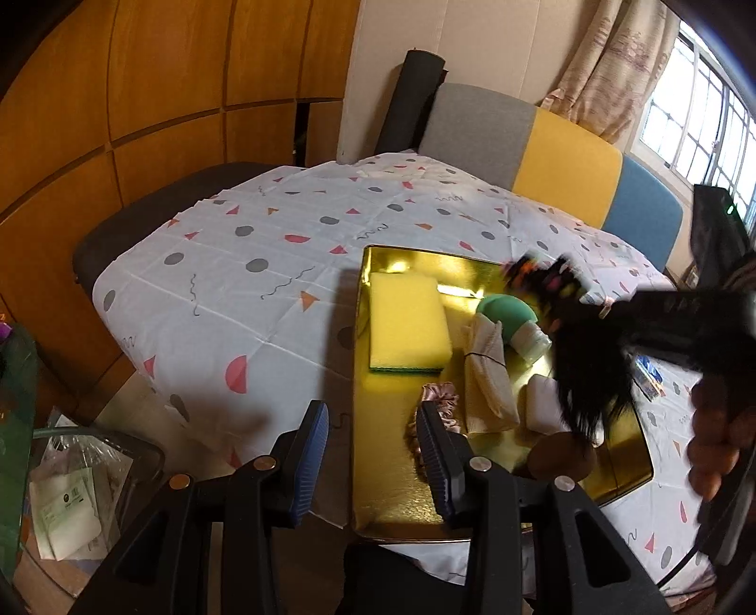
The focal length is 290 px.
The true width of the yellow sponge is 70 mm.
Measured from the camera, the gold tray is 179 mm away.
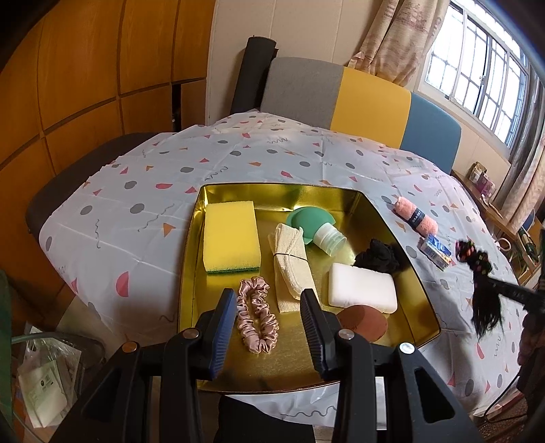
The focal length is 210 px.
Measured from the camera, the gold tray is 183 mm away.
